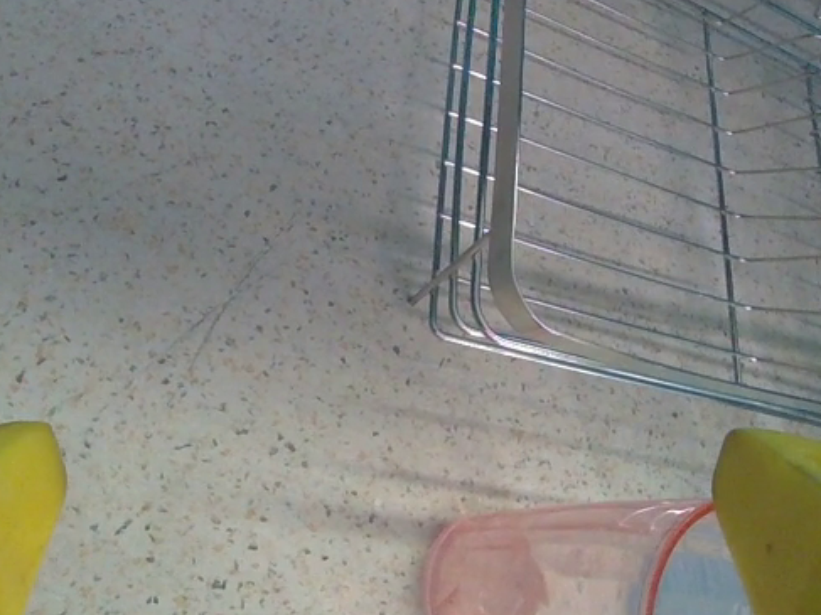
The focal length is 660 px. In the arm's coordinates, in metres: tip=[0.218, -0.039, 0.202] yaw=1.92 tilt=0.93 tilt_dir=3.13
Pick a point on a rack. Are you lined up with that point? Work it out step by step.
Rack: at (676, 194)
Where the gripper would land if it went straight down: (171, 470)
Error right in the picture ≈ 0.300 m
Error up in the picture ≈ 0.174 m
Picture right, in the arm's axes = (cos(yaw), sin(yaw)) = (cos(1.92), sin(1.92)) = (-0.342, 0.940)
Picture up, in the arm's axes = (-sin(yaw), cos(yaw)) = (-0.940, -0.342)
Move = error right × picture right + error up × picture up = 0.300 × (-0.342, 0.940) + 0.174 × (-0.940, -0.342) = (-0.266, 0.222) m
Target = tip + move = (0.218, -0.039) + (-0.266, 0.222) = (-0.048, 0.183) m
Length of the move = √((-0.266)² + 0.222²) = 0.346 m
Lined up (within 0.02 m)? 0.346 ≥ 0.02, so no
